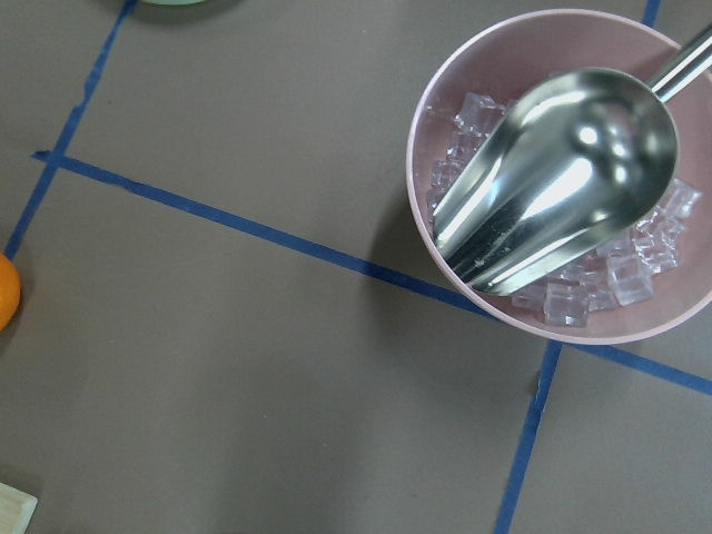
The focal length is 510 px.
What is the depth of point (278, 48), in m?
0.41
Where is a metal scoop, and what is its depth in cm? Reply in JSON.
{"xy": [580, 160], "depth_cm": 31.2}
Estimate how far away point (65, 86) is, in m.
0.41
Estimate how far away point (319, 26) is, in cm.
41.6
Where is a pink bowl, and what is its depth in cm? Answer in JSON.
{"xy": [507, 58], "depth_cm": 33.8}
